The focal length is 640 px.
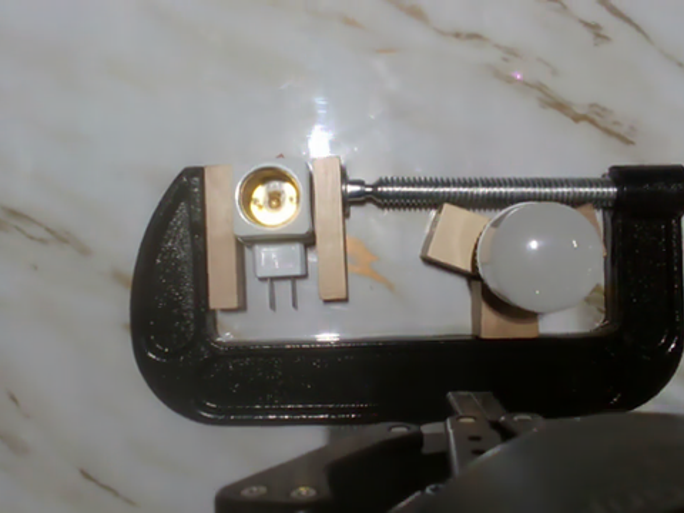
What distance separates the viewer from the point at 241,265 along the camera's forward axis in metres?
0.35

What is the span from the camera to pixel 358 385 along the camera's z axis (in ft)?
1.14

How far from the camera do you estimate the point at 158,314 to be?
0.35 m

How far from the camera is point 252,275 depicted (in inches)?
14.24

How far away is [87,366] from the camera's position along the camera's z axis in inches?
14.25

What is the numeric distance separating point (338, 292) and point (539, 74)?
167 mm

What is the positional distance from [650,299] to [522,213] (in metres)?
0.12

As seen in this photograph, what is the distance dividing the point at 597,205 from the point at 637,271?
41 mm

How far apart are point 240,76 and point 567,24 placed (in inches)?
7.33

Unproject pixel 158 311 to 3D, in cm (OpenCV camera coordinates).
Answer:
(-9.8, 2.9, 34.8)

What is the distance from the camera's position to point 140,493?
0.36 m

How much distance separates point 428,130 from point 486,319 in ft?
0.36

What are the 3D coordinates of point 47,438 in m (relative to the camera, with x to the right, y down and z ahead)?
(-0.162, 0.100, 0.362)

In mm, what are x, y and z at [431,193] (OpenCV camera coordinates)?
(48, -34, 344)

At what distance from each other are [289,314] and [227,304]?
0.04 m

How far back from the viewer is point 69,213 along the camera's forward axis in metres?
0.36

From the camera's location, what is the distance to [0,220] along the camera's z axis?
1.193ft

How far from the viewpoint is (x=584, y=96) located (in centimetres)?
36.0
